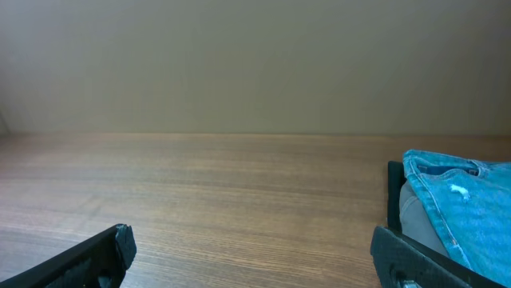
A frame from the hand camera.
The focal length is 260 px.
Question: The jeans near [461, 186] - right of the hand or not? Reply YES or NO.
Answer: YES

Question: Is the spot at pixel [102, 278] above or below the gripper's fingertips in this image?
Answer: Below

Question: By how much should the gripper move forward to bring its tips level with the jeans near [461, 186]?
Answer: Approx. 0.210 metres

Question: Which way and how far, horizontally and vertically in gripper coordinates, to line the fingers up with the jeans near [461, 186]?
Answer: 0.270 metres to the right, 0.119 metres down

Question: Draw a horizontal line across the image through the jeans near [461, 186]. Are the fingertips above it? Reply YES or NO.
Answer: NO

